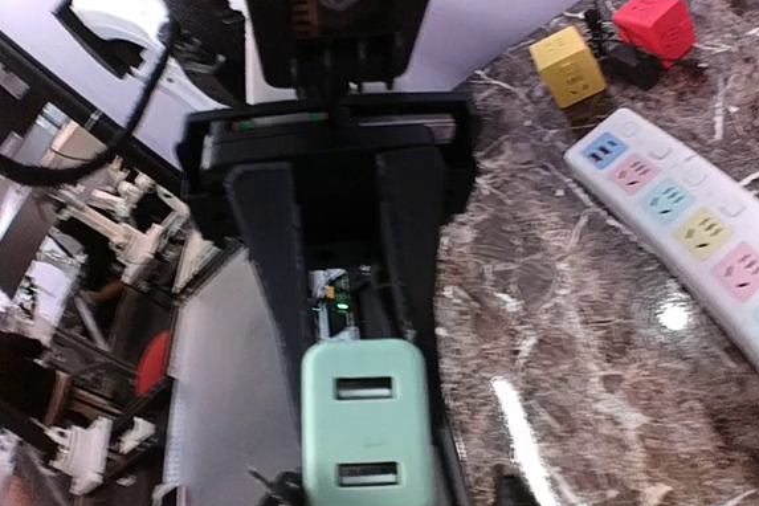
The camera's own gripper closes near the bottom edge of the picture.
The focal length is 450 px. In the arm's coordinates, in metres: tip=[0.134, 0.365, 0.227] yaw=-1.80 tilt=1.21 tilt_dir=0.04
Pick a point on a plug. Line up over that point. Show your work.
Plug: at (367, 433)
Where the gripper would land: (413, 496)
Gap right in the picture ≈ 0.003 m
Gap up in the picture ≈ 0.010 m
Picture right, in the arm's axes = (cos(yaw), sin(yaw)) = (cos(-1.80), sin(-1.80)) = (-0.227, -0.974)
Picture up, in the arm's axes = (-sin(yaw), cos(yaw)) = (0.974, -0.227)
Move = gap right * picture right + gap up * picture up = 0.003 * (-0.227, -0.974) + 0.010 * (0.974, -0.227) = (0.009, -0.005) m
Target = tip + move = (0.134, 0.365) + (0.009, -0.005) = (0.143, 0.360) m
Length of the move = sqrt(0.009^2 + (-0.005)^2) = 0.010 m
Already lined up (within 0.02 m)? 0.010 < 0.02, so yes
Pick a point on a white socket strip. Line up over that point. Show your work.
White socket strip: at (702, 231)
Where the gripper would land: (413, 496)
Gap right in the picture ≈ 0.111 m
Gap up in the picture ≈ 0.168 m
Picture right, in the arm's axes = (cos(yaw), sin(yaw)) = (cos(-1.80), sin(-1.80)) = (-0.227, -0.974)
Picture up, in the arm's axes = (-sin(yaw), cos(yaw)) = (0.974, -0.227)
Move = gap right * picture right + gap up * picture up = 0.111 * (-0.227, -0.974) + 0.168 * (0.974, -0.227) = (0.138, -0.146) m
Target = tip + move = (0.134, 0.365) + (0.138, -0.146) = (0.272, 0.219) m
Length of the move = sqrt(0.138^2 + (-0.146)^2) = 0.201 m
Already lined up (within 0.02 m)? 0.201 >= 0.02, so no
